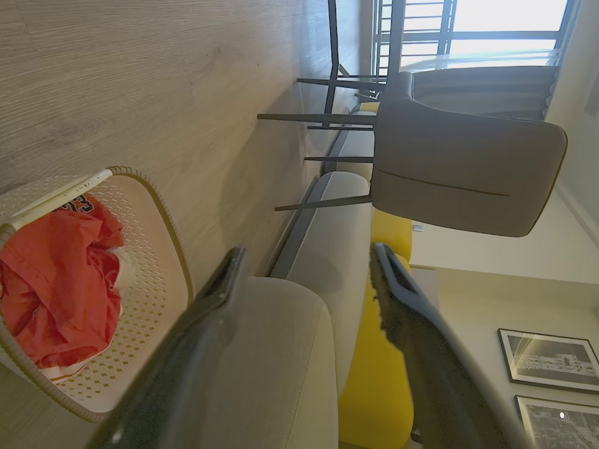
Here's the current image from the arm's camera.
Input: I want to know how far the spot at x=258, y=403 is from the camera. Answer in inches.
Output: about 22.1 in
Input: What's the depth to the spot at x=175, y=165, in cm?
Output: about 70.0 cm
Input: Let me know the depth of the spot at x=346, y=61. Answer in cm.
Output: about 239.0 cm
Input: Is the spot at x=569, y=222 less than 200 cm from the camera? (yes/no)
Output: no
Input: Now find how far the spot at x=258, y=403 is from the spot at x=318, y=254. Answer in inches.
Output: about 29.8 in
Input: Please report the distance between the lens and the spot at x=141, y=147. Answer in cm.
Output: about 59.9 cm
